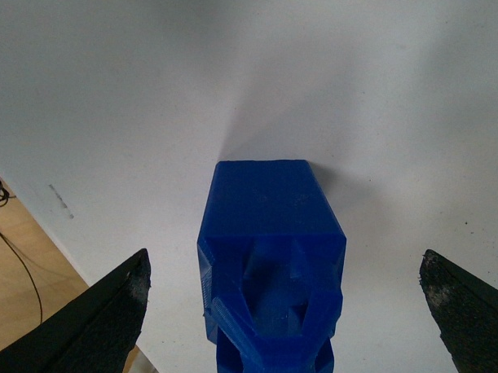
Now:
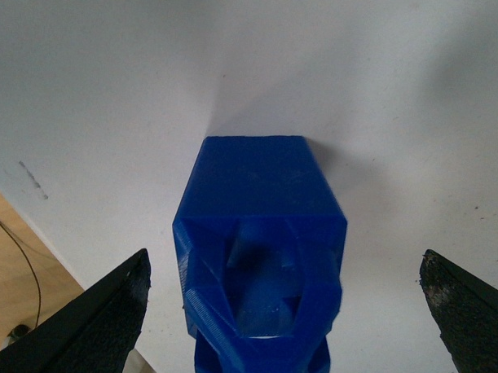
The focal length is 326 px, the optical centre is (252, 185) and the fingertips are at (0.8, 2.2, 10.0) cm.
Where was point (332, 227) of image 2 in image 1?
[333, 243]
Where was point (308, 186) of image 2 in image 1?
[312, 207]
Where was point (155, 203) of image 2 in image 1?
[171, 221]
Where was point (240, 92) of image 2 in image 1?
[250, 122]
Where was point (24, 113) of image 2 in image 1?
[56, 142]
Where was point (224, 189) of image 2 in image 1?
[239, 210]
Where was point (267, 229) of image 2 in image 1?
[277, 246]
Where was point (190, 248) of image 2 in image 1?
[213, 262]
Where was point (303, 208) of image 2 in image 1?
[307, 227]
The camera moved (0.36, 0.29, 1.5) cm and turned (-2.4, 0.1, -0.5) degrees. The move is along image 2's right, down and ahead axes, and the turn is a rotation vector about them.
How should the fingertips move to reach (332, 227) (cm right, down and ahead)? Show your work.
Same point in image 1: (333, 243)
Lens distortion: small
Corrected for the turn = (333, 243) rotated by (2.4, -0.1, 0.5) degrees = (331, 230)
Disparity in y = 230 − 227 = 3 px, too small to triangulate
Depth by eye ≈ 8.5 cm
Right of the camera = (x − centre x) × depth ÷ focal length = (332 − 252) × 8.5 ÷ 326 = 2.1 cm
Down from the camera = (y − centre y) × depth ÷ focal length = (227 − 185) × 8.5 ÷ 326 = 1.1 cm
Offset = (right, down, depth) − fingertips = (2.1, 1.1, 8.5) − (0.8, 2.2, 10.0) = (1.3, -1.1, -1.5) cm
If I closed now, would that point be between the fingertips? maybe
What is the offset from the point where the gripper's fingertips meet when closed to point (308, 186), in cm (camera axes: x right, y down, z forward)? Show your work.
Same point in image 1: (312, 207)
Lens distortion: small
Corrected for the turn = (312, 207) rotated by (2.4, -0.1, 0.5) degrees = (311, 194)
Disparity in y = 194 − 186 = 8 px, too small to triangulate
Depth by eye ≈ 9.9 cm
Right of the camera = (x − centre x) × depth ÷ focal length = (308 − 252) × 9.9 ÷ 326 = 1.7 cm
Down from the camera = (y − centre y) × depth ÷ focal length = (186 − 185) × 9.9 ÷ 326 = 0.0 cm
Offset = (right, down, depth) − fingertips = (1.7, 0.0, 9.9) − (0.8, 2.2, 10.0) = (0.9, -2.2, -0.1) cm
If I closed now, would that point be between the fingertips? no
